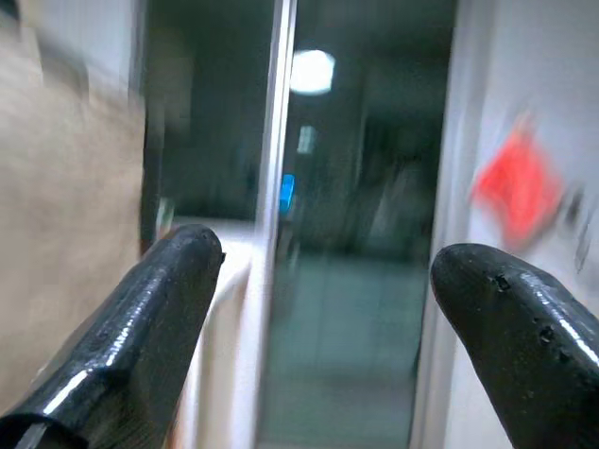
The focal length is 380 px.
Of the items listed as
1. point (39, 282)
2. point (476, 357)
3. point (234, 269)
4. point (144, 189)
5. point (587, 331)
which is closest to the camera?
point (587, 331)

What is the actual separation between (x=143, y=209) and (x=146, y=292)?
1.624 feet

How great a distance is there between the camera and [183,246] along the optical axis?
84 mm

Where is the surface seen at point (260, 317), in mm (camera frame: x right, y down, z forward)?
(-117, 272, 1131)

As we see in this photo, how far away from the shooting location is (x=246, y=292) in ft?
3.633

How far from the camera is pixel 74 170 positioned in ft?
1.209

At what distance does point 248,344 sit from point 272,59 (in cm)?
86.1

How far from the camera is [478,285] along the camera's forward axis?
0.081m

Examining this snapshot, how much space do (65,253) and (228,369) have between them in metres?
0.692

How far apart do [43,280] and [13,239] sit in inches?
1.94

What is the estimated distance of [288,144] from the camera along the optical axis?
46.61 inches

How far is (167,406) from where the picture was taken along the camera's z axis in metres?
0.071

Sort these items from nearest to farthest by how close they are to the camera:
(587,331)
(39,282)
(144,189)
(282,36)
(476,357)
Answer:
1. (587,331)
2. (476,357)
3. (39,282)
4. (144,189)
5. (282,36)

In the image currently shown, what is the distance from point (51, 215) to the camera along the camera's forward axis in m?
0.344

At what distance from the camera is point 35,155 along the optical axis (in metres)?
0.319

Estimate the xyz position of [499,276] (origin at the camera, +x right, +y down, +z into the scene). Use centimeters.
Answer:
(3.9, 1.0, 7.4)

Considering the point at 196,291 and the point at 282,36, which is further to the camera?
the point at 282,36

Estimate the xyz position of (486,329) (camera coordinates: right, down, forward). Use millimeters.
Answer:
(39, 22, 80)

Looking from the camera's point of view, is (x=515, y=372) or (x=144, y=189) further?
(x=144, y=189)

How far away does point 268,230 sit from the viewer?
114.0 centimetres

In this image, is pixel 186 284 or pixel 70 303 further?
pixel 70 303

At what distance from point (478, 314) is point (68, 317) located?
396 millimetres

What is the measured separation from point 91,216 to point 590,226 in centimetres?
118.7
